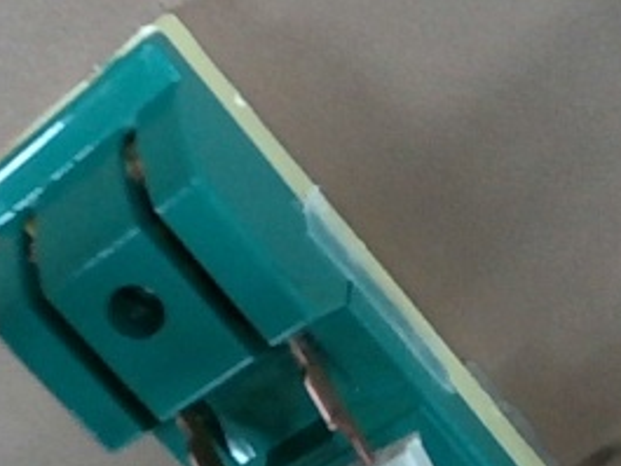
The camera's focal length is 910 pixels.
[INFO] the spot at pixel (x=195, y=5) camera distance (inches): 6.1
[INFO] pixel of the switch: (x=216, y=225)
